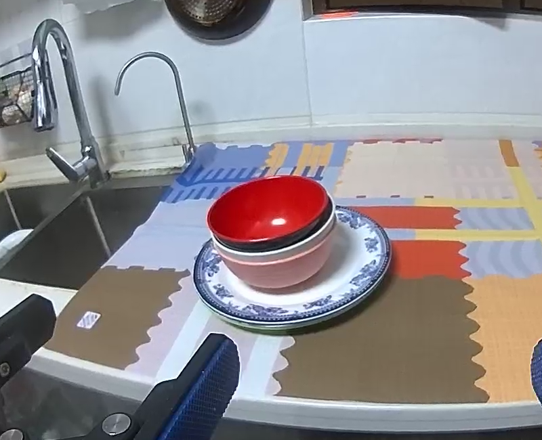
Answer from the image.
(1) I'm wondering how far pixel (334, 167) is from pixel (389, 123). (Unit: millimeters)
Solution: 149 mm
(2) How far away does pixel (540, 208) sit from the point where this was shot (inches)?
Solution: 19.1 in
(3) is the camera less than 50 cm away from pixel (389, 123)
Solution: Nope
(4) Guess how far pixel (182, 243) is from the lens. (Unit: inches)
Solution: 22.7 in
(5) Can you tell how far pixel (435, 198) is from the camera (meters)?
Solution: 0.557 m
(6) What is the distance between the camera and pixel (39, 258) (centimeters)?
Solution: 66.4 cm
